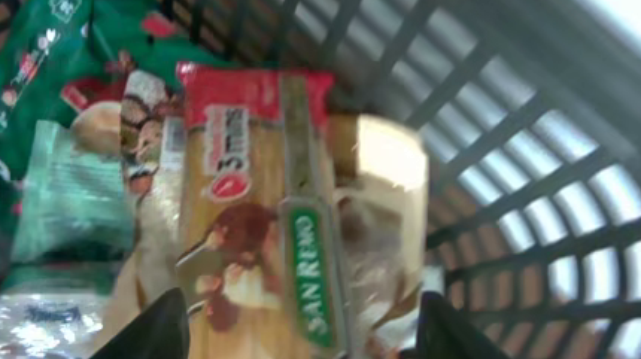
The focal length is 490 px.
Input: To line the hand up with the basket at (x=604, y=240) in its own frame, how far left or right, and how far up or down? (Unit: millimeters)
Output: Right: 143 millimeters / down: 69 millimeters.
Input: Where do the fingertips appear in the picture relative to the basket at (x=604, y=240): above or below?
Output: Below.
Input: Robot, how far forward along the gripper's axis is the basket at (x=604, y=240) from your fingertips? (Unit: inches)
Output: 4.6 inches.
